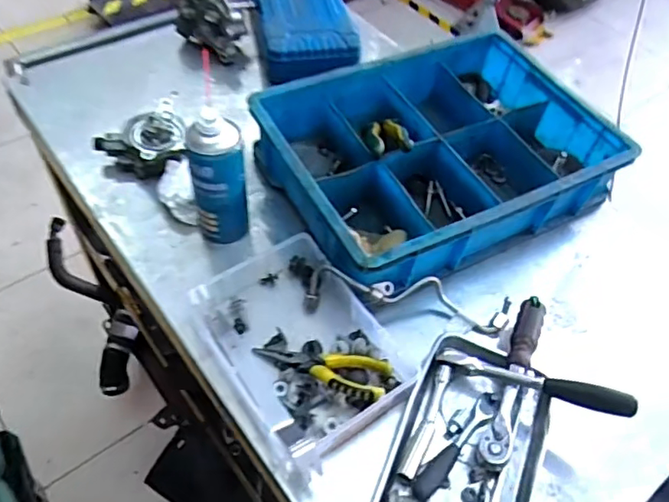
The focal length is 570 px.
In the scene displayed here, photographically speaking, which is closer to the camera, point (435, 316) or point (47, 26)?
point (435, 316)

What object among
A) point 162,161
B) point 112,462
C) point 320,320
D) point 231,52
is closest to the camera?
point 320,320

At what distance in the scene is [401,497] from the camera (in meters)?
0.528

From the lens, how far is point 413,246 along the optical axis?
612mm

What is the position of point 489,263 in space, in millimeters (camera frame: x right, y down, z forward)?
(200, 16, 736)

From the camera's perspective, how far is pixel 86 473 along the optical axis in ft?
4.165

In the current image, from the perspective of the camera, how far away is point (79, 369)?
1.404 meters

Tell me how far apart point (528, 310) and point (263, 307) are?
0.304 meters

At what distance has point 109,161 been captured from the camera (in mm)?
777

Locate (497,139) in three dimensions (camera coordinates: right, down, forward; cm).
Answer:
(22.5, -15.4, 79.1)

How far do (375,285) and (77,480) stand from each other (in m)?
0.981

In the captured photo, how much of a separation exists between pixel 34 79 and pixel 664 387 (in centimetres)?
99.1

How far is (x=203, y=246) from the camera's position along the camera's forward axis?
0.731 meters

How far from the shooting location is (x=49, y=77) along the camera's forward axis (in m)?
0.883

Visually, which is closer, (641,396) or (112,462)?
(641,396)

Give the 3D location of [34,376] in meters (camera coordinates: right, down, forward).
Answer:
(-0.747, 0.311, 1.418)

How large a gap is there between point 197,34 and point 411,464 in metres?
0.743

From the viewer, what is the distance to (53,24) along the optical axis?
6.911 ft

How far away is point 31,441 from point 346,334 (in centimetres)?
105.0

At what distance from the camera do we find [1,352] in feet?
4.802

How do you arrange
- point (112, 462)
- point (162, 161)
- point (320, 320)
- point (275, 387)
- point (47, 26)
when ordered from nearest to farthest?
point (275, 387)
point (320, 320)
point (162, 161)
point (112, 462)
point (47, 26)

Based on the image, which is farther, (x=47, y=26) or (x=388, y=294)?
(x=47, y=26)

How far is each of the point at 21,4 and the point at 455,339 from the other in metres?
2.383
